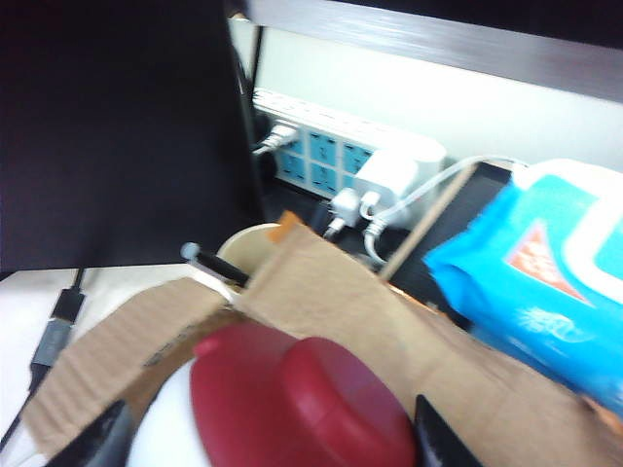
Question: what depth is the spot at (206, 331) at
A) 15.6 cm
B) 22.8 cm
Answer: B

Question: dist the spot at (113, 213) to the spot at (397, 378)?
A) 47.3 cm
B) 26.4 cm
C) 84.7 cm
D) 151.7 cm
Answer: B

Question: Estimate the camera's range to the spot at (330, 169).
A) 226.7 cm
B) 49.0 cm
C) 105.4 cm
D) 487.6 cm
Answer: B

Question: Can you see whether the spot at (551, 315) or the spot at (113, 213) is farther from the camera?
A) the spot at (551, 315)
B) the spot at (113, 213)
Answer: B

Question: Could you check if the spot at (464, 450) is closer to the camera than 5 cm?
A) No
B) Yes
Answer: A

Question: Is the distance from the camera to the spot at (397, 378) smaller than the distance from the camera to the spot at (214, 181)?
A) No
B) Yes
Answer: B

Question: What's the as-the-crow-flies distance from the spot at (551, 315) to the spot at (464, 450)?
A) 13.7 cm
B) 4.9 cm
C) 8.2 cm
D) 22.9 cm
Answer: A

